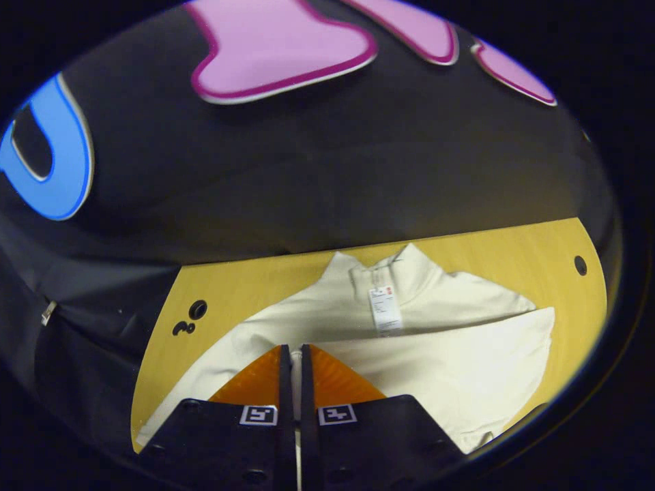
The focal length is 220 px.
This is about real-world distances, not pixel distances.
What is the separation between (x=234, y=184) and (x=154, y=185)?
9.8 cm

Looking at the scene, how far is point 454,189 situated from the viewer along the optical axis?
239mm

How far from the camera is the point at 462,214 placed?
29.5 cm

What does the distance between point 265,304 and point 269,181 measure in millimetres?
262

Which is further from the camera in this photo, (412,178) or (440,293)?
(440,293)

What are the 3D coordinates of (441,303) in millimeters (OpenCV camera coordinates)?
(180, 96, 293)

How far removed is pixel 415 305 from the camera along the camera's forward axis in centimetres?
30.3

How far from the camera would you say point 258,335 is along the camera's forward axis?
0.32 meters

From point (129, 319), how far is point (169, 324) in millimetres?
413

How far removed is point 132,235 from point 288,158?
32.9 centimetres

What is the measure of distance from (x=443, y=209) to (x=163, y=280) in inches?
27.02

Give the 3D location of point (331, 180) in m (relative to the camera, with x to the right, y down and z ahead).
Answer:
(0.007, -0.078, 0.220)

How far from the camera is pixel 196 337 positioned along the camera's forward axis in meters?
0.35

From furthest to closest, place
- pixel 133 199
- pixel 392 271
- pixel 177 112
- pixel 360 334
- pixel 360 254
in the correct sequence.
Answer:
pixel 360 254 > pixel 392 271 > pixel 360 334 > pixel 133 199 > pixel 177 112

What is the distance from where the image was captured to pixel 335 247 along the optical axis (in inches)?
15.38

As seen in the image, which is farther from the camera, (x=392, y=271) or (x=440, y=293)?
(x=392, y=271)

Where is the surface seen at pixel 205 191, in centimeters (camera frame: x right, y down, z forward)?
(-13.3, -7.1, 20.8)

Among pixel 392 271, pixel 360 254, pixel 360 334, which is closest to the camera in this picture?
pixel 360 334

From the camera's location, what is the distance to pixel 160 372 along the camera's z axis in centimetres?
29.2

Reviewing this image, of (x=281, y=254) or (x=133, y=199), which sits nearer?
(x=133, y=199)

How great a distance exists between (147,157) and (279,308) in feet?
1.07

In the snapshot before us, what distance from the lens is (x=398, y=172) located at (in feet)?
0.70

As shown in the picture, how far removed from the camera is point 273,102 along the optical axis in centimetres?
12.6
